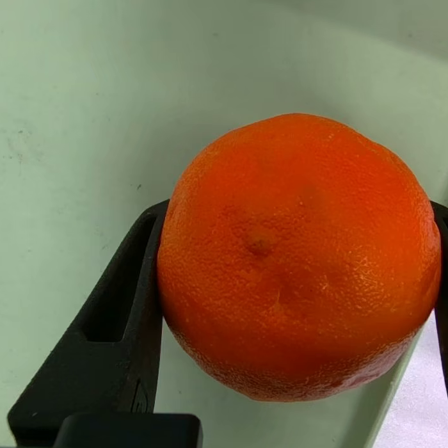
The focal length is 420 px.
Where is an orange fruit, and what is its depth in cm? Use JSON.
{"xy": [300, 255], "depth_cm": 8.2}
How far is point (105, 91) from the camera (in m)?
0.161
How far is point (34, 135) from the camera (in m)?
0.165
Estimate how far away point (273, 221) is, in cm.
8.4
